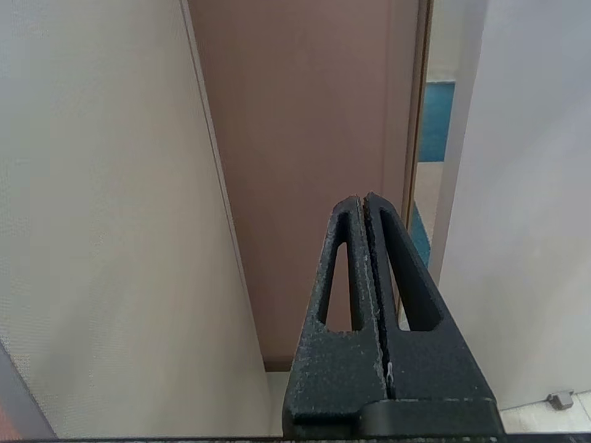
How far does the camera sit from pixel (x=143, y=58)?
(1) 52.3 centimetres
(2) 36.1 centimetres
(2)
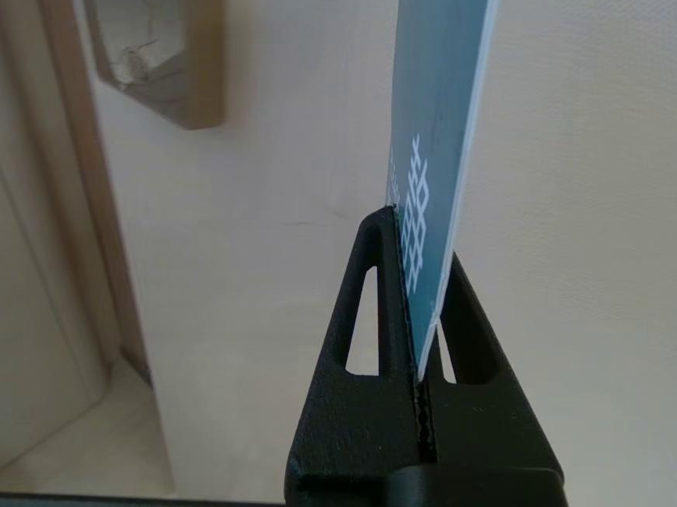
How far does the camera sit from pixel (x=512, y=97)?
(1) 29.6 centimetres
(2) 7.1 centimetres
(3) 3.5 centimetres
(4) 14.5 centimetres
(4)
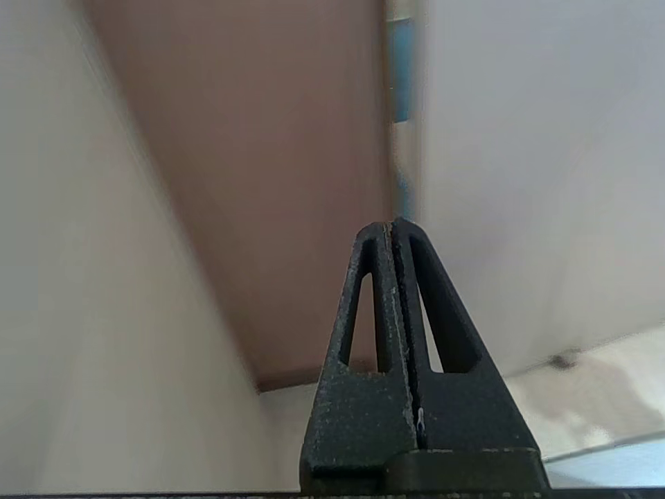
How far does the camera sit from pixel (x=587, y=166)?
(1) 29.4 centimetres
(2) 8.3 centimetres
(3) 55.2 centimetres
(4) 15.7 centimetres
(3)
